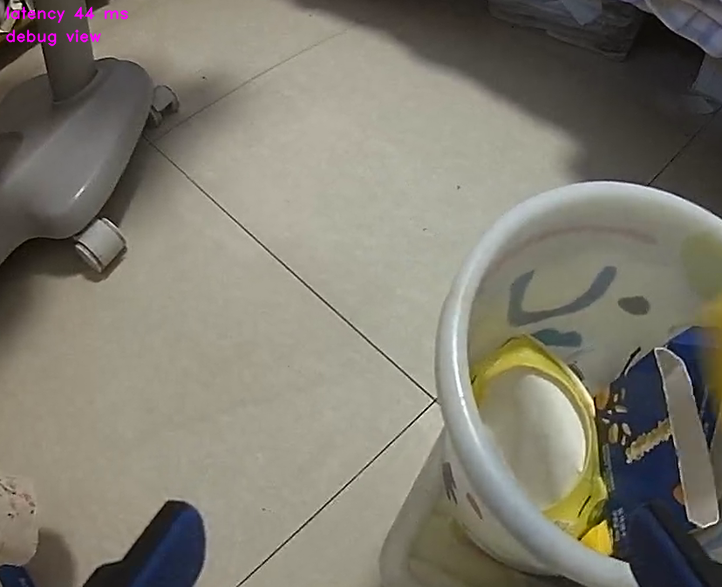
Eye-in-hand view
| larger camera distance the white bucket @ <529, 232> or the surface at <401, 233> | The surface at <401, 233> |
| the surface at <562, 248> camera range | 10.3 inches |
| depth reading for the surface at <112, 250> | 24.5 inches |
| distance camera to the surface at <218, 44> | 36.1 inches |
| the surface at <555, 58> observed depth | 31.8 inches |
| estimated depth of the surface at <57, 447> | 20.2 inches |
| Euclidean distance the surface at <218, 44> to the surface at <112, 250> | 20.0 inches |
